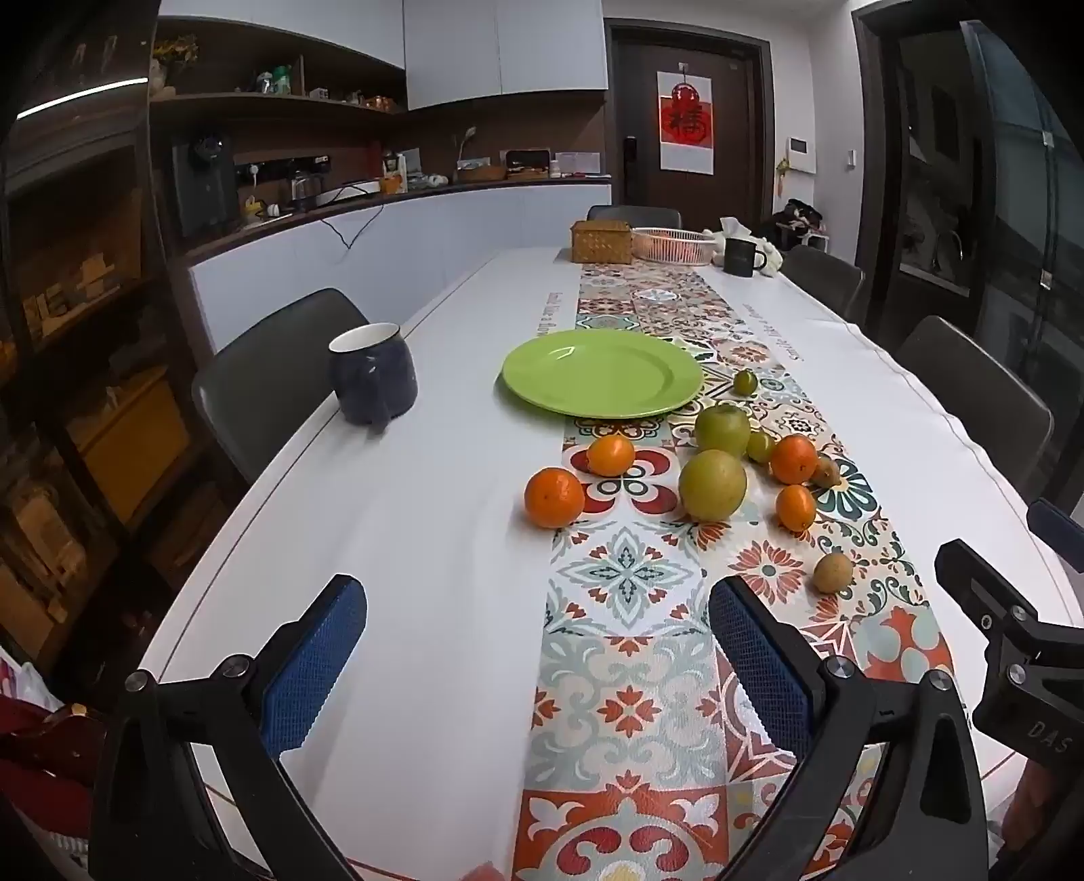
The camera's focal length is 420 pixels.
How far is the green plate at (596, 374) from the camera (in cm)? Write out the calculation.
Actual span: about 21.8 cm
Edges: (502, 374), (702, 374)
Span in pixels = 702 - 502 = 200 px
Depth = focal length * actual span / span in pixels = 420 * 21.8 / 200 = 45.8 cm
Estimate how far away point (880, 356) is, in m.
0.534
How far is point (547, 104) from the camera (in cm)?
165.3
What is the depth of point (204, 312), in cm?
66.6
